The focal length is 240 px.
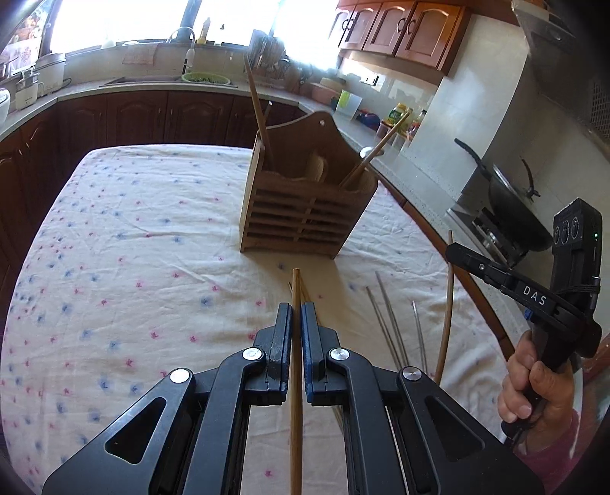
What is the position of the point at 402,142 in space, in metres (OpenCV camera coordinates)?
(0.525, -0.514, 0.960)

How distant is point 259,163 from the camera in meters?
0.221

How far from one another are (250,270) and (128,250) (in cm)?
16.0

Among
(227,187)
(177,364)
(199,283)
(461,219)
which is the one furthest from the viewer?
(461,219)

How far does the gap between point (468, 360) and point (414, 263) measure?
21.6cm

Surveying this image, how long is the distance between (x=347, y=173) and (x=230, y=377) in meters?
0.293

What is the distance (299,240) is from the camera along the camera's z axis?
0.312 meters

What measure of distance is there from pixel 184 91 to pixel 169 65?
548 millimetres

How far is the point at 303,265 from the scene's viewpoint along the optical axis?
1.051 ft

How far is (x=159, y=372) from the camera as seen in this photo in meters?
0.164

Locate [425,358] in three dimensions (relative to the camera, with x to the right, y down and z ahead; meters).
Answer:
(0.182, 0.150, 0.263)

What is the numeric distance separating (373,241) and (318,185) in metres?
0.216

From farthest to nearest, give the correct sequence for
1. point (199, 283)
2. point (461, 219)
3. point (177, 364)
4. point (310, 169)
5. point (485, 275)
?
point (461, 219) > point (310, 169) > point (199, 283) > point (177, 364) > point (485, 275)

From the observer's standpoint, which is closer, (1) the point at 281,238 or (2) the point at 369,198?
(2) the point at 369,198

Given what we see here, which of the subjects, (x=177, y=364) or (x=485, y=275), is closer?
(x=485, y=275)

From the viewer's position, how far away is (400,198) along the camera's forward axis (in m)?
0.620

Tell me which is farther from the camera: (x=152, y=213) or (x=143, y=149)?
(x=143, y=149)

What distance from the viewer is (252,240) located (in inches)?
11.60

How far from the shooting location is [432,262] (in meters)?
0.444

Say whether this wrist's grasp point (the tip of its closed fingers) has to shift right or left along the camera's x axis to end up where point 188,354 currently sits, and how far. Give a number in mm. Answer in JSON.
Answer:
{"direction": "left", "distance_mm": 97}

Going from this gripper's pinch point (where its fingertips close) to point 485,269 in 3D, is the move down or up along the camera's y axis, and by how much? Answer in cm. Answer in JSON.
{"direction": "up", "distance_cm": 1.9}

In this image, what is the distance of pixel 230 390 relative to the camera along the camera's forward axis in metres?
0.059

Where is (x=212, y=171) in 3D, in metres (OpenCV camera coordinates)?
(-0.155, -0.150, 0.418)

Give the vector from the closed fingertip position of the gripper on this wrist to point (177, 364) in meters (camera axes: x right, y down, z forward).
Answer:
(-0.105, 0.069, 0.047)

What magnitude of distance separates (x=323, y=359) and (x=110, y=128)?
1435 mm

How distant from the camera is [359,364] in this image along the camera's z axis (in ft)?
0.230

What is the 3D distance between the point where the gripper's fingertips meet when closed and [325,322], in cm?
14.8
